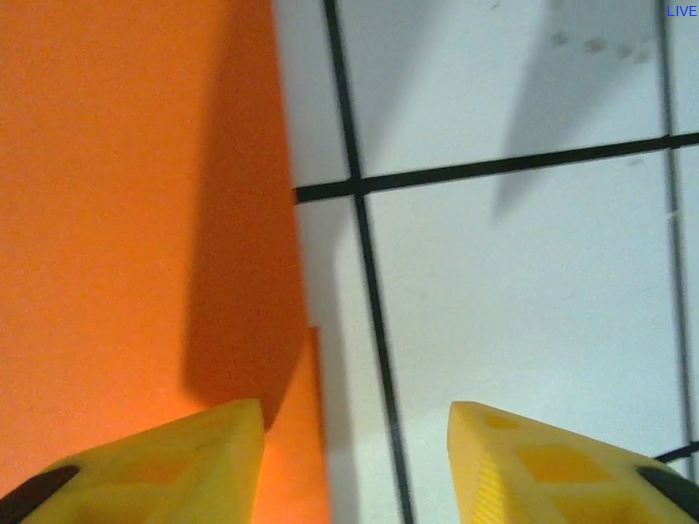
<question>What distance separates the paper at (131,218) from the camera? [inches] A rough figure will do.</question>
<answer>4 inches.</answer>
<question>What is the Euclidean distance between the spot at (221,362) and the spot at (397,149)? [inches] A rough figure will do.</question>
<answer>3 inches.</answer>
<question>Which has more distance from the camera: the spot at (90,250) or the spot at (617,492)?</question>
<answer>The spot at (90,250).</answer>
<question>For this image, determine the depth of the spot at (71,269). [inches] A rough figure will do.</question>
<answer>4 inches.</answer>
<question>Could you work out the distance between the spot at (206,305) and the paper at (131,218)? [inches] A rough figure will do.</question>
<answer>1 inch.</answer>
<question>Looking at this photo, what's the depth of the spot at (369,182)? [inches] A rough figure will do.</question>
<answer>4 inches.</answer>
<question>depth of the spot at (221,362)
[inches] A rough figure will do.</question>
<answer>4 inches.</answer>
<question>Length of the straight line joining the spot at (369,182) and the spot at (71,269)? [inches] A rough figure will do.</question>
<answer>3 inches.</answer>
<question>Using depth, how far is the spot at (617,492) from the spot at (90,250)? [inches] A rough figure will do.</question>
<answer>4 inches.</answer>
